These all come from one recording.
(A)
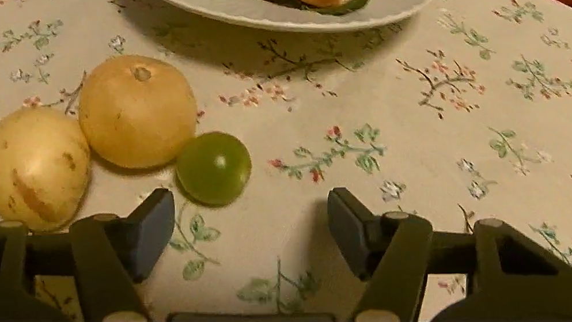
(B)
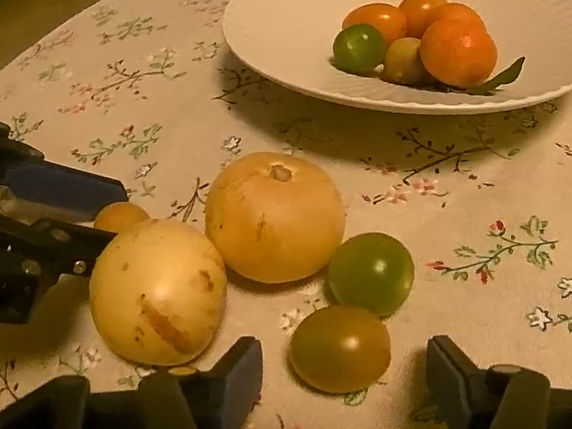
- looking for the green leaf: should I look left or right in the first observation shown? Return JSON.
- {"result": "left"}
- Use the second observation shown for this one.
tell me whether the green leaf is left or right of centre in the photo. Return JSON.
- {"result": "right"}
